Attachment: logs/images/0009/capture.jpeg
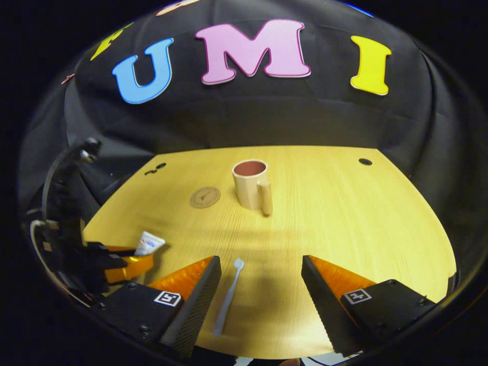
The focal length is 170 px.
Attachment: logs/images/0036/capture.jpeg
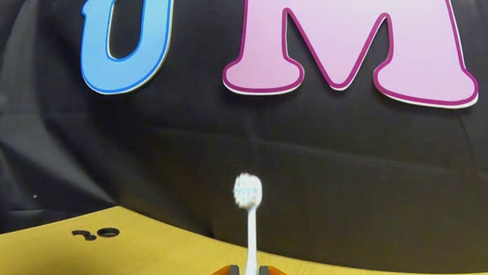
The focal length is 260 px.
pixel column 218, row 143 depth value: 41.3 cm
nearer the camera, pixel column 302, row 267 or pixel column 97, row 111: Pixel column 302, row 267
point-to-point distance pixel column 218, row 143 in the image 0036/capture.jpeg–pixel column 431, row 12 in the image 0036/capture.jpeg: 39.9 cm
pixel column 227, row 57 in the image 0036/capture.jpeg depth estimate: 37.2 cm
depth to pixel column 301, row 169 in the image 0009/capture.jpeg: 47.4 cm
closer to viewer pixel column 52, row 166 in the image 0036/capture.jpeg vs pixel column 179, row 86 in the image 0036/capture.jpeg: Pixel column 179, row 86 in the image 0036/capture.jpeg
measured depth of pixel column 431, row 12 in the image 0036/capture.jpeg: 23.8 cm
